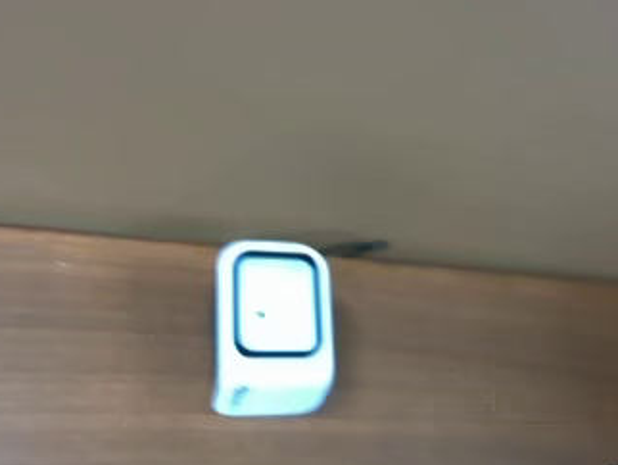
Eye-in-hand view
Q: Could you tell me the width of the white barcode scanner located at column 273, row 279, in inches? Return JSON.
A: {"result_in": 3.6}
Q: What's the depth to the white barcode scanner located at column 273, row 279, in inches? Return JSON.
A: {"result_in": 19.4}
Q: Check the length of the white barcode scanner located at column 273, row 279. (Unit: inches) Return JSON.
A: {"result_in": 5.5}
